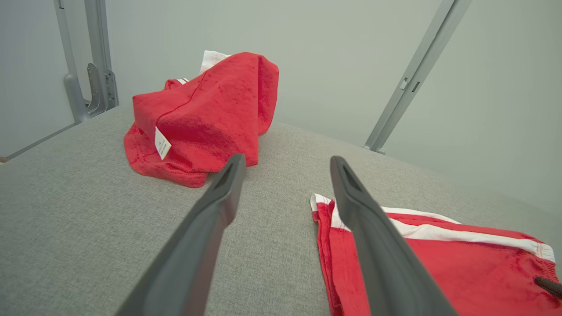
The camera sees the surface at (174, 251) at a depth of 62 mm.
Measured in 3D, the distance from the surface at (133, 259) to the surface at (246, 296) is 96 mm.
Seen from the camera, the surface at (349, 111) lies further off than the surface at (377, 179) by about 318 mm.
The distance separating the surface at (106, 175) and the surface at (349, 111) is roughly 614 mm.
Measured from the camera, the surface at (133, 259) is 168 mm away.
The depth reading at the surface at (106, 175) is 221 mm.
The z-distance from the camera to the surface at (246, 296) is 168 mm.
